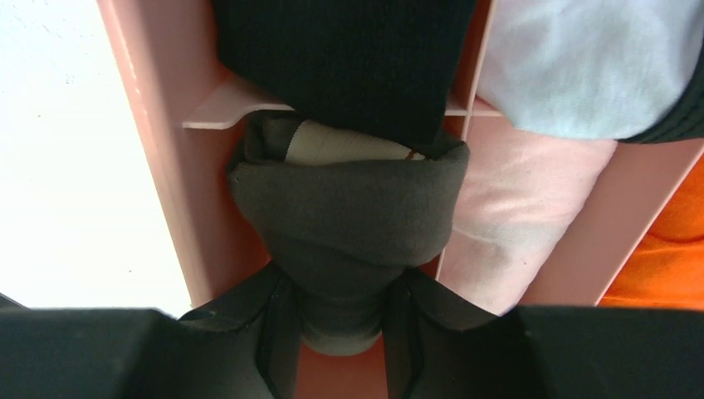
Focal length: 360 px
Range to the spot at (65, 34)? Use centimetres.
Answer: 13.2 centimetres.
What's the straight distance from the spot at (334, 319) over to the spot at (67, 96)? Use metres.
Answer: Looks like 0.140 metres.
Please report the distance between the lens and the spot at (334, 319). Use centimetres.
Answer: 11.3 centimetres.
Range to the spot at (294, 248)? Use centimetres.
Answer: Roughly 9.3 centimetres.
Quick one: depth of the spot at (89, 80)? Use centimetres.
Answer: 14.2 centimetres from the camera.
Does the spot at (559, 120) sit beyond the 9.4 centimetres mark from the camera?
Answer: No.
